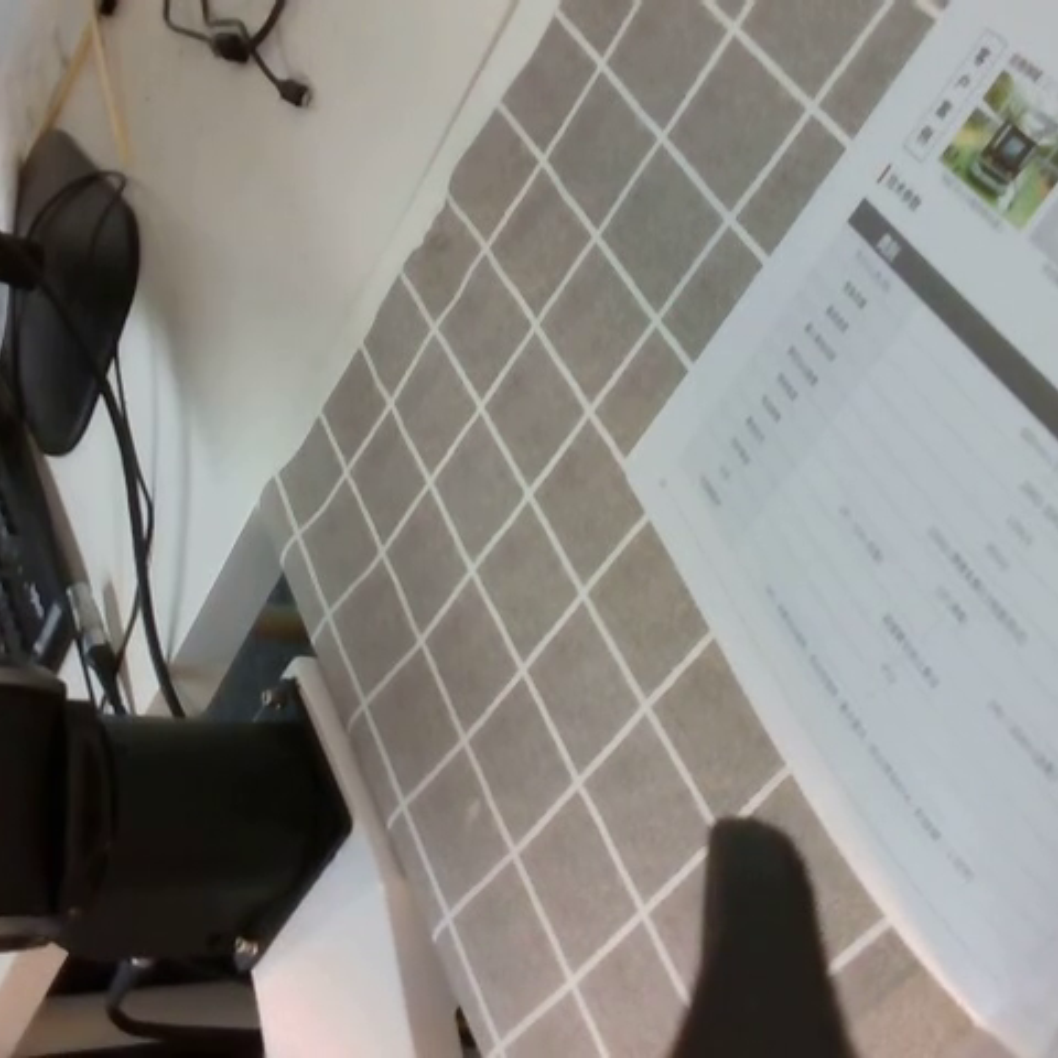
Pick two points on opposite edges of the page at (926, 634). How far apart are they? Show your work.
Real size ≈ 23.5 cm
Endpoints: (926, 42), (926, 959)
Size in the image = 959 - 42 = 917 px
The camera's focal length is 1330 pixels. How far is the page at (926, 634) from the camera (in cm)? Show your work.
Distance from the camera = focal length * real size / size in the image = 1330 * 23.5 / 917 = 34.1 cm
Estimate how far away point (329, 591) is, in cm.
55.8
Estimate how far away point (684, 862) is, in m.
0.390
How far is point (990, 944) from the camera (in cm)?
31.1
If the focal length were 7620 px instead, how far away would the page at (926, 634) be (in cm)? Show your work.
Distance from the camera = focal length * real size / size in the image = 7620 * 23.5 / 917 = 195.3 cm
